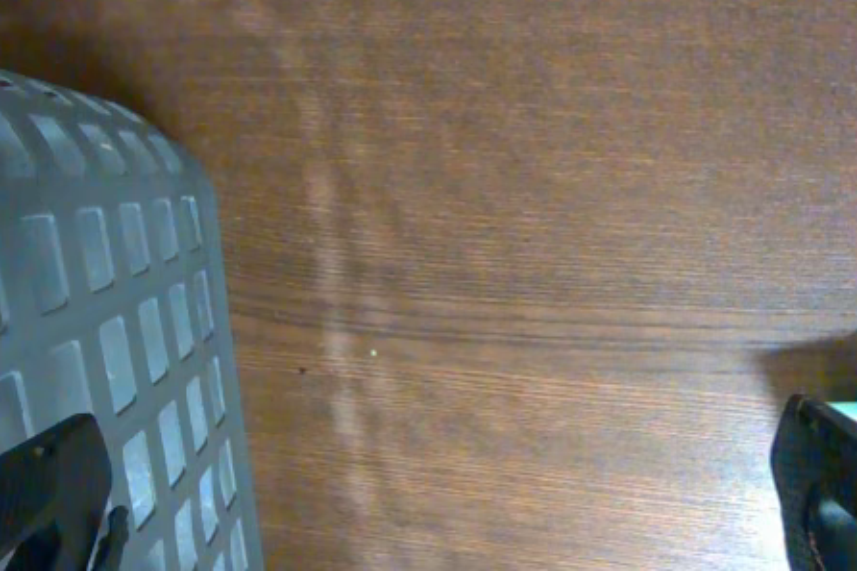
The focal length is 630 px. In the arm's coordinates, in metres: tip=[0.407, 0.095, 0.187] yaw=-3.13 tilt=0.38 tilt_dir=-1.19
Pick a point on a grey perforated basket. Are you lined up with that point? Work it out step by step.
Grey perforated basket: at (22, 302)
Spot straight below the gripper: (485, 256)
Error right in the picture ≈ -0.103 m
Error up in the picture ≈ 0.008 m (measured parallel to the ground, though from here the point appears below the landing spot)
Picture right, in the arm's axes = (cos(yaw), sin(yaw)) = (cos(-3.13), sin(-3.13)) = (-1.000, -0.012)
Picture up, in the arm's axes = (-sin(yaw), cos(yaw)) = (0.012, -1.000)
Move = error right × picture right + error up × picture up = -0.103 × (-1.000, -0.012) + 0.008 × (0.012, -1.000) = (0.103, -0.007) m
Target = tip + move = (0.407, 0.095) + (0.103, -0.007) = (0.510, 0.088) m
Distance to move = √(0.103² + (-0.007)²) = 0.103 m
Lined up (within 0.02 m)? 0.103 ≥ 0.02, so no
